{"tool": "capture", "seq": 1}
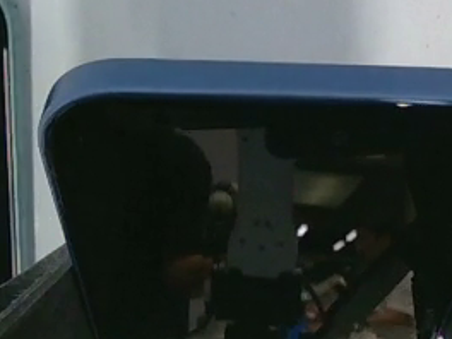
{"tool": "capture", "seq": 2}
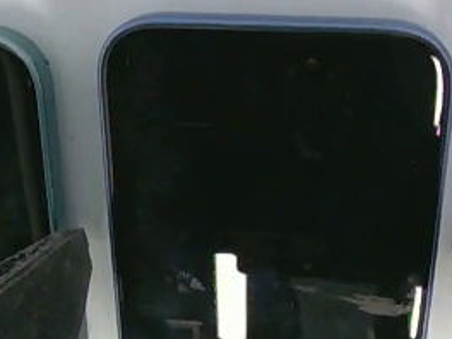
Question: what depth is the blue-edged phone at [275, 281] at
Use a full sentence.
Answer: The distance from the camera to the blue-edged phone at [275, 281] comes out to 147mm.

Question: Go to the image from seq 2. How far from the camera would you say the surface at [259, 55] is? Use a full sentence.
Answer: The photo places the surface at [259, 55] at a depth of 129mm.

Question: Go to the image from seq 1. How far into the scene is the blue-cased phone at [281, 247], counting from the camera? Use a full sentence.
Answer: Looking through the camera, the blue-cased phone at [281, 247] is about 109mm away.

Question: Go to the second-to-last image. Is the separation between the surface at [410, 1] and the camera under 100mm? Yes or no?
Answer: no

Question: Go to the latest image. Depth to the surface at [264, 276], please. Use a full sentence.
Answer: The surface at [264, 276] appears at a camera distance of 147mm.

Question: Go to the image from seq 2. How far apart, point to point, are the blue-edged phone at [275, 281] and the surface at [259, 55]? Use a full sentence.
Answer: The Euclidean distance from the blue-edged phone at [275, 281] to the surface at [259, 55] measures 50mm.

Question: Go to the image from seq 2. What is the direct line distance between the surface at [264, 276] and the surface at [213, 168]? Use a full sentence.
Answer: Between the surface at [264, 276] and the surface at [213, 168], the distance is 27mm.

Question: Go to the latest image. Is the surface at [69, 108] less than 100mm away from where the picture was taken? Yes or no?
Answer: no

